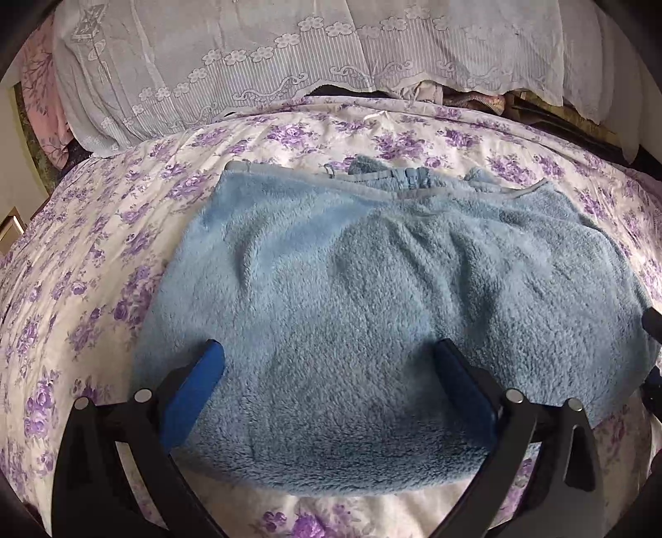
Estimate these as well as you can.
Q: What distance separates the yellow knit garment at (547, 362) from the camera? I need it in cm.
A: I can't spot any yellow knit garment.
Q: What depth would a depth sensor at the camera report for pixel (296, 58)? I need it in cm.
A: 40.3 centimetres.
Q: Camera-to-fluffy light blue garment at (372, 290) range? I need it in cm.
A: 12.8 centimetres.
